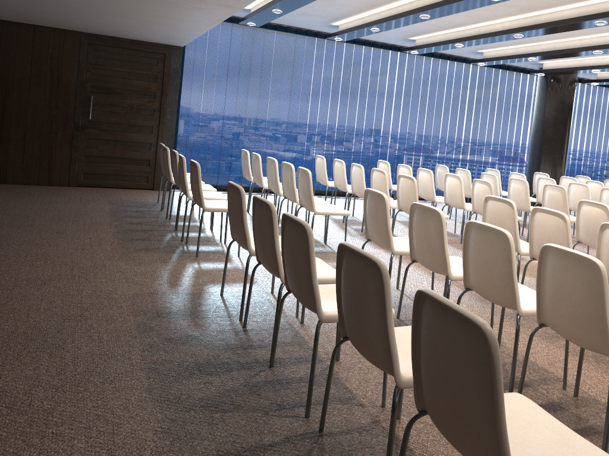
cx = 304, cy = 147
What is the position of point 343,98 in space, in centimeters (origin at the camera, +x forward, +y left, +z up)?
(1021, -76, 97)

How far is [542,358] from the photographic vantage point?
11.1ft

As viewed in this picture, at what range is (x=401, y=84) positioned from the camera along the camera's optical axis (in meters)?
10.7

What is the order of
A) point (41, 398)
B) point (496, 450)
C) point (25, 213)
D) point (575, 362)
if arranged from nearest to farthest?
point (496, 450) < point (41, 398) < point (575, 362) < point (25, 213)

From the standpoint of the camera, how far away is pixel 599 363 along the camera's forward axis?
134 inches

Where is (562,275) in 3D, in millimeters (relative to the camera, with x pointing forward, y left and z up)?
(2455, -1217, -602)

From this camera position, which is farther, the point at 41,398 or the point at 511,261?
the point at 511,261

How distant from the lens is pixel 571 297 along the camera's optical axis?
2417 mm

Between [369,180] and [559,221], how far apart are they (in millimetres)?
6658

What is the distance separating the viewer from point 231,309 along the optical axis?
3.70 m

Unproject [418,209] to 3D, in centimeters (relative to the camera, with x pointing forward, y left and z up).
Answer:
(362, -79, -43)

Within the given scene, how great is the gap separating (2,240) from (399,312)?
3680 millimetres

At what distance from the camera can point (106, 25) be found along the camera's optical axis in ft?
23.8

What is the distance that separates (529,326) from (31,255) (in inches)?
162

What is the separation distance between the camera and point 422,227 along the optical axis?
3544 millimetres

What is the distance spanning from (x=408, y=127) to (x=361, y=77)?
151 centimetres

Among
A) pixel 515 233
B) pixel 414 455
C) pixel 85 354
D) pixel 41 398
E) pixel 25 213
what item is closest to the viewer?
pixel 414 455

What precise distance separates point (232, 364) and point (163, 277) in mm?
1578

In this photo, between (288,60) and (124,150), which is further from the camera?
(288,60)

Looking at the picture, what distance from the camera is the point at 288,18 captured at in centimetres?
899

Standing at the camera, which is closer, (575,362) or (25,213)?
(575,362)

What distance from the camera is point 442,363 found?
1466 millimetres

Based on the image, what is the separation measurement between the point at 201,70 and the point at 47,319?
6420 millimetres
